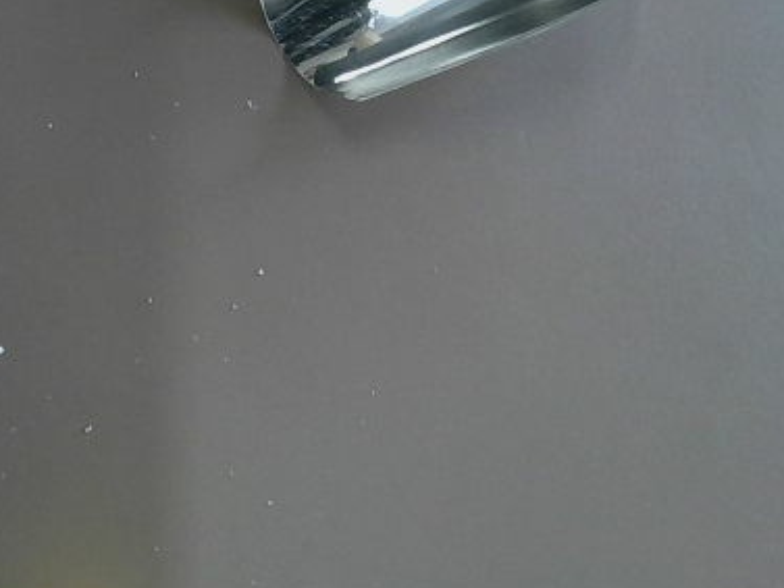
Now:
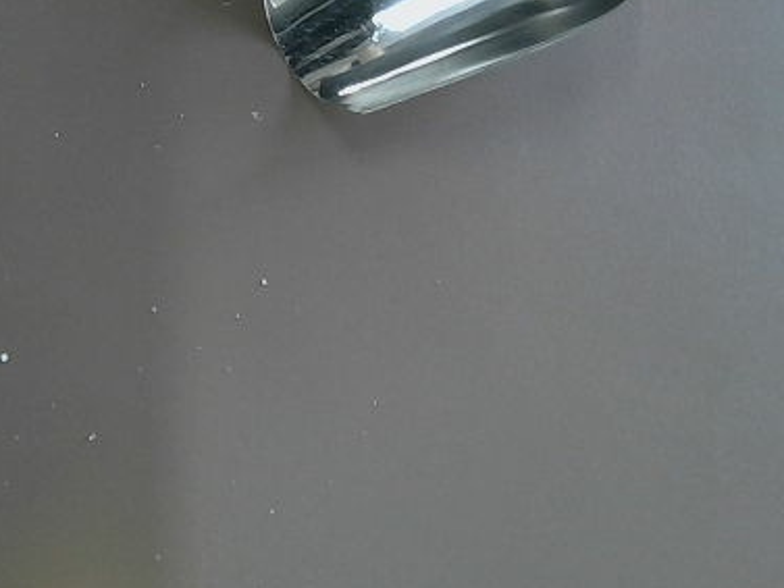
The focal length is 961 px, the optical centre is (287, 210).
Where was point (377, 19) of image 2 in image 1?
[373, 5]
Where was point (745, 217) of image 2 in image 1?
[745, 202]
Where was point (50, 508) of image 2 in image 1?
[48, 500]
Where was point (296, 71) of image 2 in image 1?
[291, 59]
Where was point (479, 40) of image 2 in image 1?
[475, 25]
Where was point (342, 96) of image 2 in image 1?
[337, 84]
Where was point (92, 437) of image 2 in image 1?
[89, 429]
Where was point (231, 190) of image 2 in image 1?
[227, 179]
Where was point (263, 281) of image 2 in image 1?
[259, 271]
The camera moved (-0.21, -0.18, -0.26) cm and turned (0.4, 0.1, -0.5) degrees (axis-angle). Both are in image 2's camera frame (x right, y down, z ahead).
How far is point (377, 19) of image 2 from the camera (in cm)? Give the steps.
Same point in image 1: (373, 5)
Lens distortion: small
Without the rotation = (373, 5) rotated by (-0.4, -0.1, 0.5) degrees = (373, 13)
Parallax in y = 13 − 19 = -6 px, too small to triangulate
Depth by eye ≈ 34.3 cm
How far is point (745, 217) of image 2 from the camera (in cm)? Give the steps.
Same point in image 1: (745, 202)
Lens distortion: small
Without the rotation = (745, 202) rotated by (-0.4, -0.1, 0.5) degrees = (743, 213)
Parallax in y = 213 − 217 = -4 px, too small to triangulate
Depth by eye ≈ 36.2 cm
